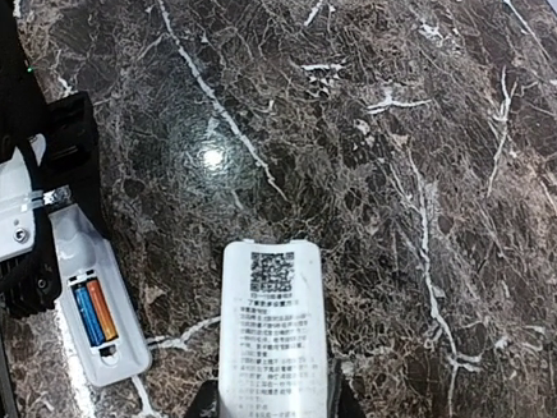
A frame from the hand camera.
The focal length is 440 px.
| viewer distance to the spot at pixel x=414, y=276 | 336 millimeters |
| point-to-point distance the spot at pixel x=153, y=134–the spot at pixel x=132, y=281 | 122 millimeters |
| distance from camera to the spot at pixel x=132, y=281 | 306 millimeters |
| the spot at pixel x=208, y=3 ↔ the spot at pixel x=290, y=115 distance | 154 millimeters |
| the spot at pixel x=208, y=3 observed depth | 403 millimeters |
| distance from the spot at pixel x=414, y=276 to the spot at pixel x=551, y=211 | 171 millimeters |
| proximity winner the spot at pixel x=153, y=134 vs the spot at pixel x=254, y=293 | the spot at pixel x=254, y=293 |
